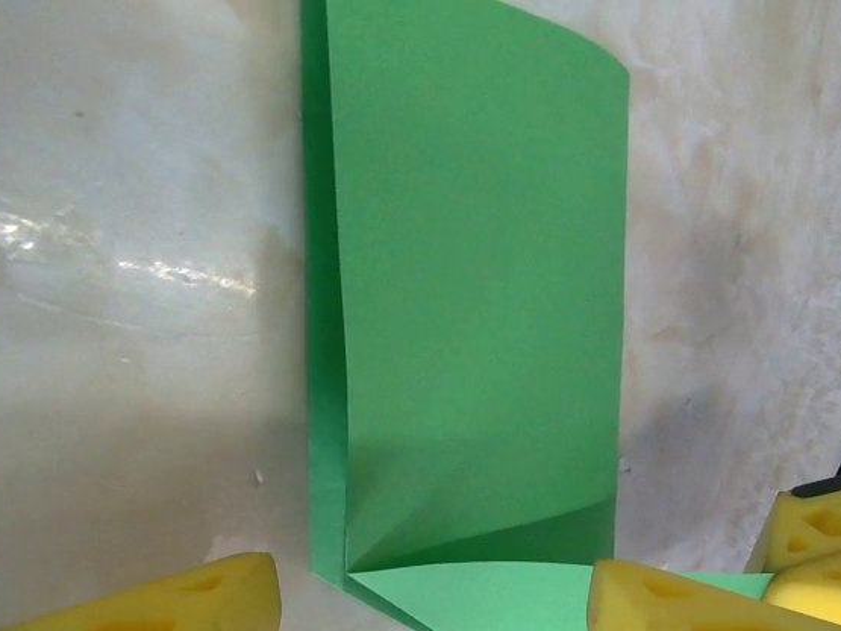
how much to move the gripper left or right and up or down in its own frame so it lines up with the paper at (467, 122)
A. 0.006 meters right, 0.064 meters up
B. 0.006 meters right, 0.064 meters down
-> A
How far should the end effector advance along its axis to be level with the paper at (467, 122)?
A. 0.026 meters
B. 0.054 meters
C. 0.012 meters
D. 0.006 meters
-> B
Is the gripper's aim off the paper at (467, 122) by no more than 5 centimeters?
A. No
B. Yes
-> A
